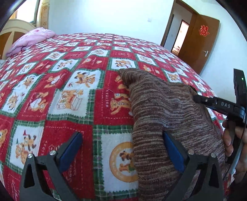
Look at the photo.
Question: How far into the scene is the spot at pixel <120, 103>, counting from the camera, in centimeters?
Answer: Around 16.8 cm.

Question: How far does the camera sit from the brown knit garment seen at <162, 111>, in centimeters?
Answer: Around 12.3 cm.

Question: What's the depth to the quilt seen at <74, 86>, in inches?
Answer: Around 6.9 in.

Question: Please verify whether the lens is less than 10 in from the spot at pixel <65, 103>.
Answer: Yes.

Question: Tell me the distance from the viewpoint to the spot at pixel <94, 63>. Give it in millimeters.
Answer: Around 251 mm.

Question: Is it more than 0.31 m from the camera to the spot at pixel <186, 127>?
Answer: No.

